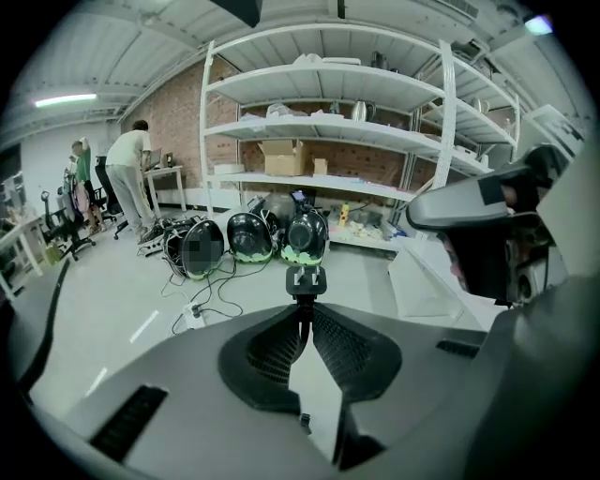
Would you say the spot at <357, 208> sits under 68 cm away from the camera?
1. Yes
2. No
2
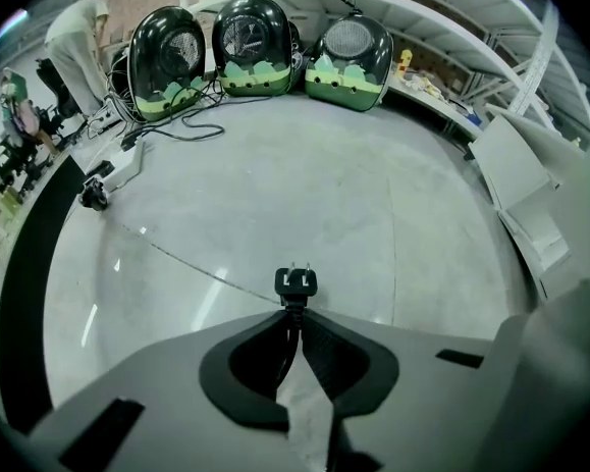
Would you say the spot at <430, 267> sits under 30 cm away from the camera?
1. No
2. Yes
2
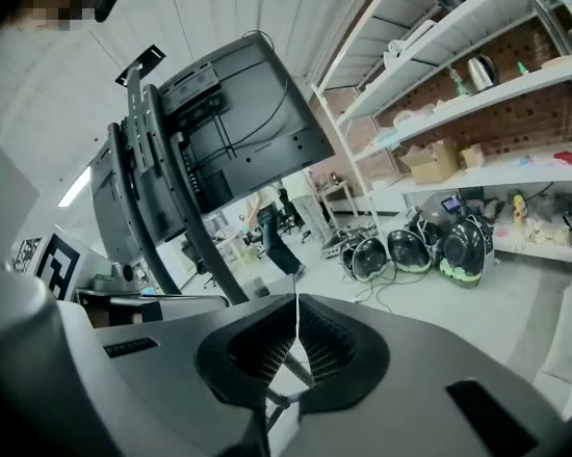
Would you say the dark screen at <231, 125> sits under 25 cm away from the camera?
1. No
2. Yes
1
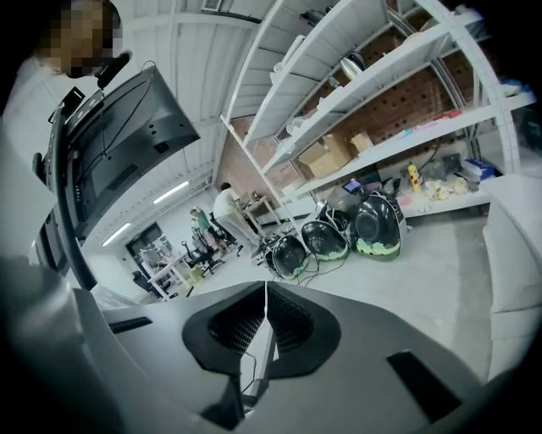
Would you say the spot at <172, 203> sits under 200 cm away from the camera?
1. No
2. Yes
1
